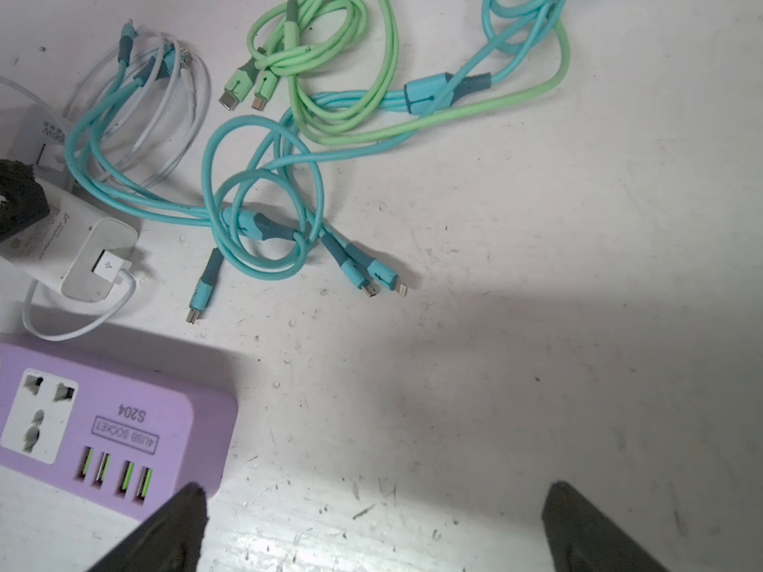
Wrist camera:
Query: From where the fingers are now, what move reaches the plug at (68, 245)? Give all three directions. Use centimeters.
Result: To bring the fingertips to the plug at (68, 245), the gripper must move 15.8 cm left, 3.2 cm up and 11.1 cm forward.
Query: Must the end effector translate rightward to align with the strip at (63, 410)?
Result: No
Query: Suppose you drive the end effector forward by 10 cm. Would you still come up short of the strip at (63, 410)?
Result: No
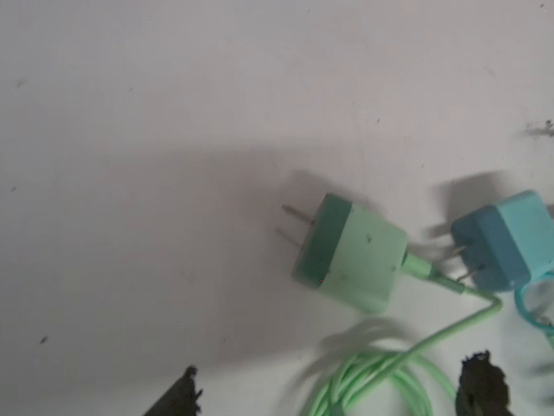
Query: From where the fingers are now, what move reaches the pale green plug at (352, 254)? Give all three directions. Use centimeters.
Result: To bring the fingertips to the pale green plug at (352, 254), the gripper must move 1.4 cm right, 0.3 cm up and 6.1 cm forward.
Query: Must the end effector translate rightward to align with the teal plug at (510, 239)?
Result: Yes
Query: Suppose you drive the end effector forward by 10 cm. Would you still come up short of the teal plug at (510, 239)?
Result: No
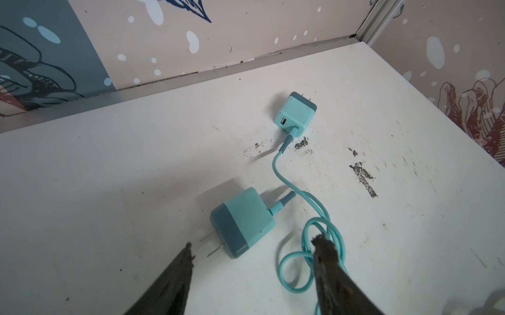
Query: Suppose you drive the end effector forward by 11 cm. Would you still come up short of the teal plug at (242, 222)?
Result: No
